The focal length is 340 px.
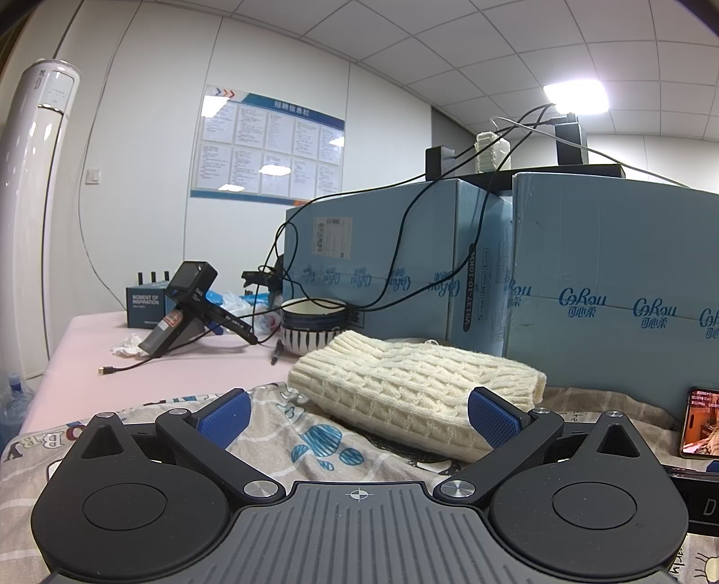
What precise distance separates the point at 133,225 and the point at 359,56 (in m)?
2.20

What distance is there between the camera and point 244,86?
179.9cm

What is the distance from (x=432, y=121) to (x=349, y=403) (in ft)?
11.86

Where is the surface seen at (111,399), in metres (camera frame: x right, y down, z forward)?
(-0.289, 0.104, 0.298)

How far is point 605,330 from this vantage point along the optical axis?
10.95 inches

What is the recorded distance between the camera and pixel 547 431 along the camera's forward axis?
81 millimetres

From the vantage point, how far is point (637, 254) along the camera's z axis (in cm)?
25.0

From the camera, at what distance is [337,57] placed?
7.305 ft

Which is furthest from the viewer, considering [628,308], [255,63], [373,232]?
[255,63]

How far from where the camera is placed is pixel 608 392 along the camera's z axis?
27.0 cm

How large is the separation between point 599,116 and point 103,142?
4.21 m

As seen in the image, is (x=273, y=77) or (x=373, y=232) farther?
(x=273, y=77)

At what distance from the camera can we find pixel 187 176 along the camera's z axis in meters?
1.71

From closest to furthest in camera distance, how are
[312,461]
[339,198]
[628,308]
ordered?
[312,461]
[628,308]
[339,198]

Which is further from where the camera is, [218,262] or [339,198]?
[218,262]

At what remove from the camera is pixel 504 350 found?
35.3cm

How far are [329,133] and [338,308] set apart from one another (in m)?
2.24

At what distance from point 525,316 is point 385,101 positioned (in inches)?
118.43

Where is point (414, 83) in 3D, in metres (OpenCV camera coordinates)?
(0.511, -2.155, 2.648)

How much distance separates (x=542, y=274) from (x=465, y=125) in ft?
13.06

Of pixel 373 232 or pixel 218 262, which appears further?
pixel 218 262

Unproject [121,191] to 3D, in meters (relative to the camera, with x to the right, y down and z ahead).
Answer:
(-1.352, -0.664, 1.446)

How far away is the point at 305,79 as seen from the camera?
2.09 meters
